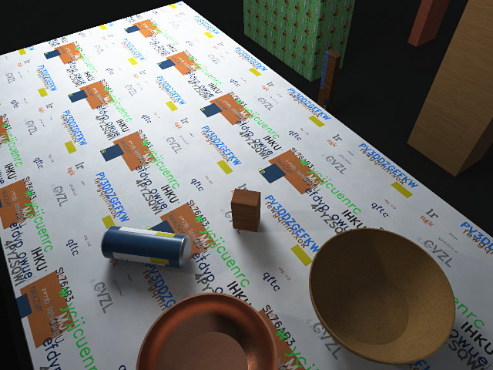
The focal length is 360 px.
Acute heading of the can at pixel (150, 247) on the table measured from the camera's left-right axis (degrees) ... 9°
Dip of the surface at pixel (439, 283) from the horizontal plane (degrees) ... 75°
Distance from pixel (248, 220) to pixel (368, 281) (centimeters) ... 21.1 cm
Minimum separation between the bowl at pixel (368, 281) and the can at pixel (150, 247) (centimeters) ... 19.1 cm
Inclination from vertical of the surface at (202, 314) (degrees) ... 44°
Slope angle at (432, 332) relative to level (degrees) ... 59°
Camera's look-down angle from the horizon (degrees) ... 50°
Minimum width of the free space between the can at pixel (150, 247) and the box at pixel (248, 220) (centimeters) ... 7.7 cm
